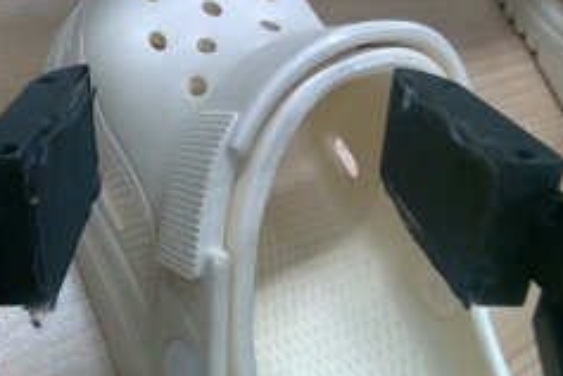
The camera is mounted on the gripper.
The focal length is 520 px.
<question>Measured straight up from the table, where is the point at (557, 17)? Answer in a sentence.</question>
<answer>Its height is 25 millimeters.</answer>
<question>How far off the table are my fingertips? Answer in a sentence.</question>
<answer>I'd estimate 99 millimeters.</answer>
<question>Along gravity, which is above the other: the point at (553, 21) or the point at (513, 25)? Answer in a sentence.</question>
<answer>It's the point at (553, 21).</answer>
